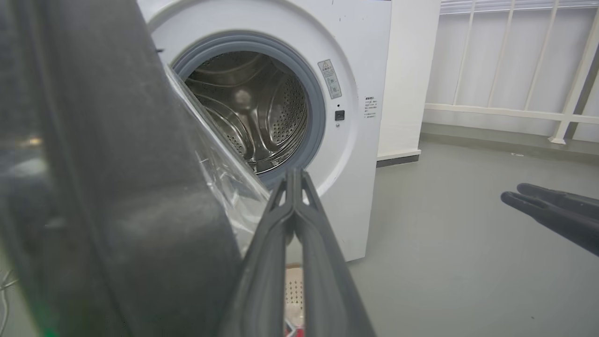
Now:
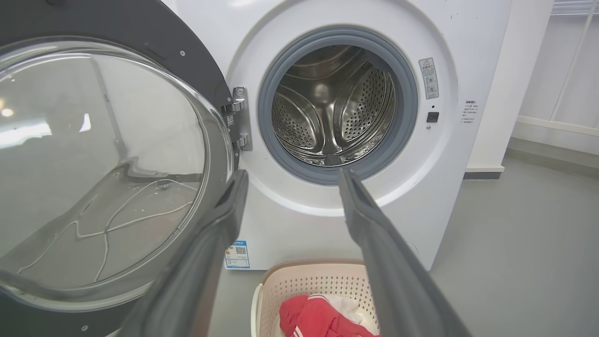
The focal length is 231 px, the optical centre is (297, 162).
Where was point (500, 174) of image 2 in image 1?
[419, 156]
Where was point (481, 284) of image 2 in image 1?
[410, 260]
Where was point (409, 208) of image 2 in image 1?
[334, 203]
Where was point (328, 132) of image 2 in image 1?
[256, 137]
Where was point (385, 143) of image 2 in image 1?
[303, 144]
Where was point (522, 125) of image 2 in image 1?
[432, 111]
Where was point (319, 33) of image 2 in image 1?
[214, 40]
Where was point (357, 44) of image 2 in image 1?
[256, 49]
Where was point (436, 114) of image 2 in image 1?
[342, 112]
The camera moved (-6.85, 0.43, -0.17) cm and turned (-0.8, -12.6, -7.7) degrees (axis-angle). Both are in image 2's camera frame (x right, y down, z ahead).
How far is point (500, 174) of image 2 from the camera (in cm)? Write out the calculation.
Same point in image 1: (419, 156)
Lens distortion: too large to triangulate
Estimated depth: about 120.9 cm
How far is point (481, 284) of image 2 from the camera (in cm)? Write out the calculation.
Same point in image 1: (410, 260)
Lens distortion: too large to triangulate
Estimated depth: about 64.6 cm
